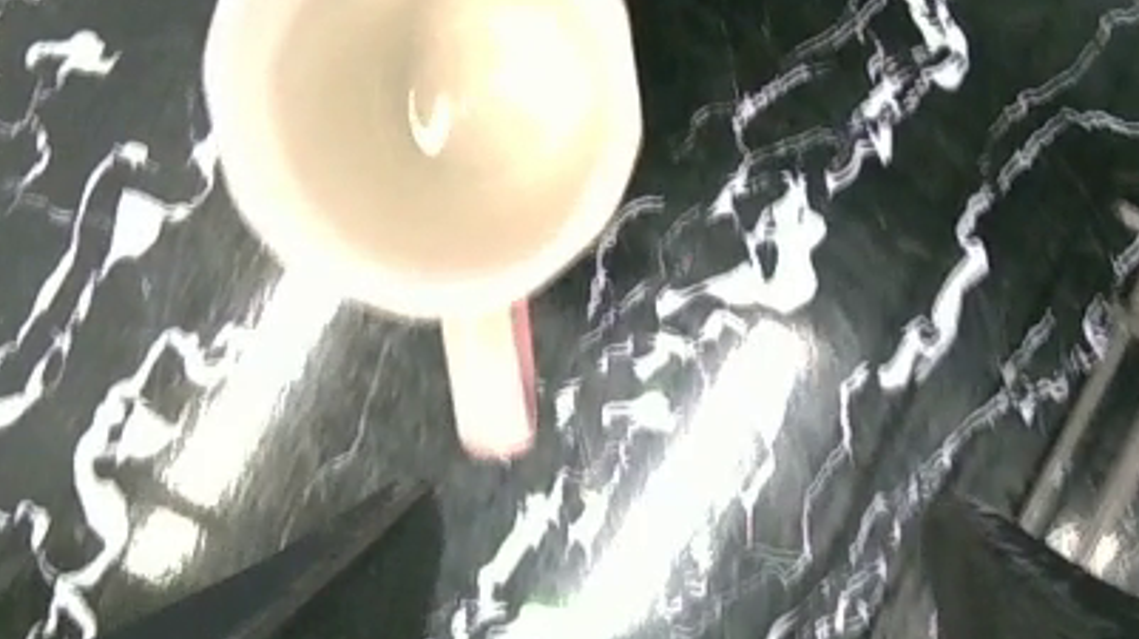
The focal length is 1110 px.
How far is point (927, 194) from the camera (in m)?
0.339
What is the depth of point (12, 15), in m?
0.302
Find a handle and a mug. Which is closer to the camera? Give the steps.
Handle: pixel (487, 347), depth ~ 23.2 cm
Mug: pixel (507, 134), depth ~ 30.8 cm
Compare the depths: 23.2 < 30.8
Closer: handle
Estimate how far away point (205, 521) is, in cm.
33.7
